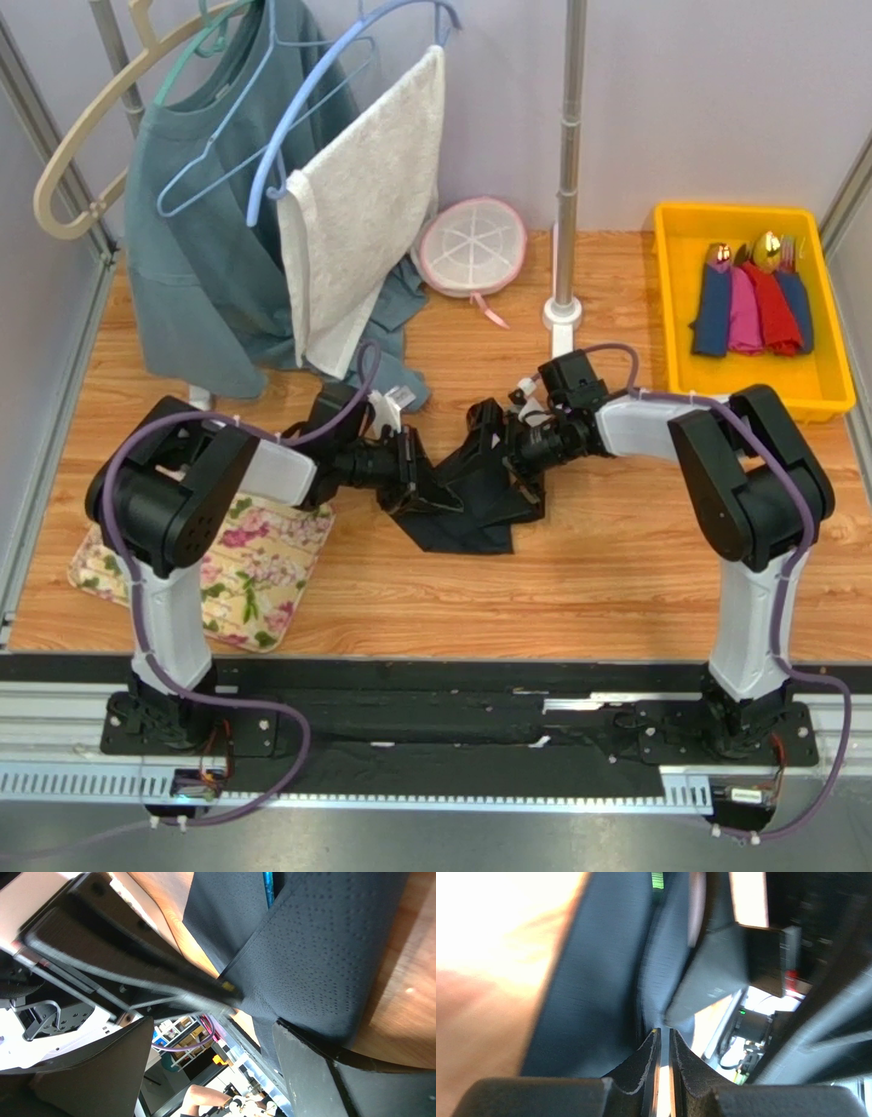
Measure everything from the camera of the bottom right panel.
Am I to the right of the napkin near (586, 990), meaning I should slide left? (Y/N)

Y

